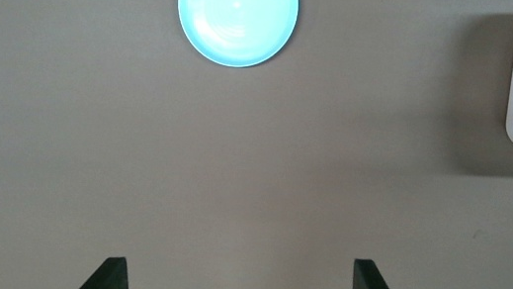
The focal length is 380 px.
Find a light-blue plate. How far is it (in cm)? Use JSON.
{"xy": [237, 2], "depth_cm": 59.5}
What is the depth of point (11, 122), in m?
0.661
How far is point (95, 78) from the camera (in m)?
0.638
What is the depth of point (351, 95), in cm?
62.0
